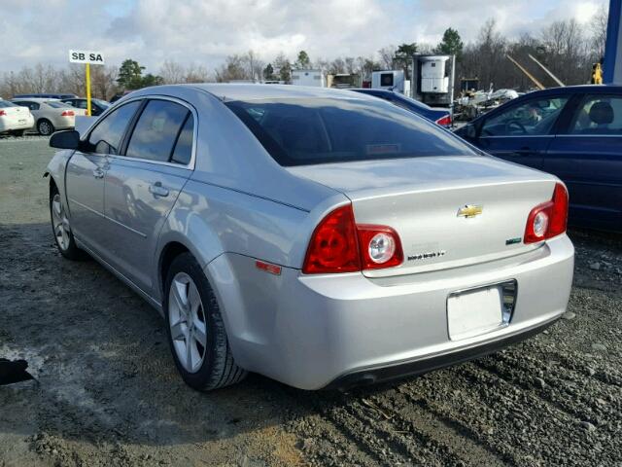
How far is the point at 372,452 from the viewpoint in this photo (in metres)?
2.62

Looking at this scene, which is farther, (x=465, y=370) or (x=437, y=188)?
(x=465, y=370)

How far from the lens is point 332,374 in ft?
7.93

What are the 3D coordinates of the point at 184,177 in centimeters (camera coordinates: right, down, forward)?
(-67, -29, 320)

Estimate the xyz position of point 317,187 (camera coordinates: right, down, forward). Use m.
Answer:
(0.03, -0.19, 2.48)

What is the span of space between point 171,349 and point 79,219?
196 centimetres

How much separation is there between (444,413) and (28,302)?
10.5 ft

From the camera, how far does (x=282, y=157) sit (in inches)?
110

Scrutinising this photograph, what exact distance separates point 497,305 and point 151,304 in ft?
6.70

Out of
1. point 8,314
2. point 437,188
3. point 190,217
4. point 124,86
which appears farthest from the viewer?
point 124,86

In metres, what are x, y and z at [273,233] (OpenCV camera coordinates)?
(-0.15, 0.00, 2.50)

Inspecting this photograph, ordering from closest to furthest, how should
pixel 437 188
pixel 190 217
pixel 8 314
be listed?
1. pixel 437 188
2. pixel 190 217
3. pixel 8 314

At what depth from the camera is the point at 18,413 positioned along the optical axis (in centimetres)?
295

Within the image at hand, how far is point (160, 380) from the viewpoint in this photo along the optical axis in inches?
129

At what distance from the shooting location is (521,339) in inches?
112

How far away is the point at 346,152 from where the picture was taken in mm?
3045

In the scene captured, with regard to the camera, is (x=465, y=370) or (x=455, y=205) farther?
(x=465, y=370)

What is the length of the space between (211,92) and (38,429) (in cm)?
194

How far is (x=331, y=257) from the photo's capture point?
240 cm

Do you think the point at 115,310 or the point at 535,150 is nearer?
the point at 115,310

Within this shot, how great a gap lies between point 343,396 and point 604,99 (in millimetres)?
4337

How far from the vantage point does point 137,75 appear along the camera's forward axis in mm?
63094

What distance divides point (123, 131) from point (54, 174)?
1528mm
